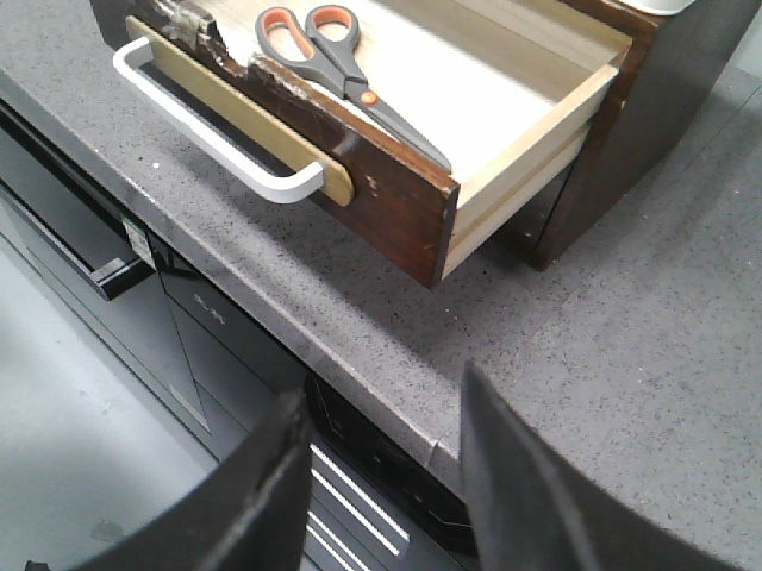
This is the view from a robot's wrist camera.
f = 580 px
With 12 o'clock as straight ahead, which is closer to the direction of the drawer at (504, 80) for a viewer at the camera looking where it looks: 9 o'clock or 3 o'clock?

3 o'clock

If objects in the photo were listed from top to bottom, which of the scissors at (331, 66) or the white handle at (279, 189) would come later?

the white handle

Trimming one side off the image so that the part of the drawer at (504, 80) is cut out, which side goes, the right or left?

right

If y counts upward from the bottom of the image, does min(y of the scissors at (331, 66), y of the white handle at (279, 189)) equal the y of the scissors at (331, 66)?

no

